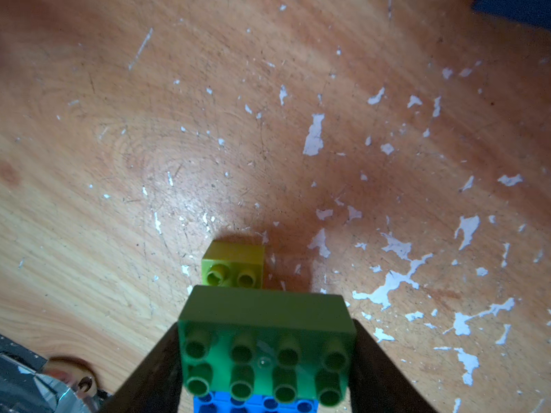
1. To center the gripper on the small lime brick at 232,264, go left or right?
left
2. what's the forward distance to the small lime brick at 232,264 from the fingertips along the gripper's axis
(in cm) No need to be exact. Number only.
3
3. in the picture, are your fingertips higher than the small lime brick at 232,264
no
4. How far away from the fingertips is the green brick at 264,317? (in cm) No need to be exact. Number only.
2
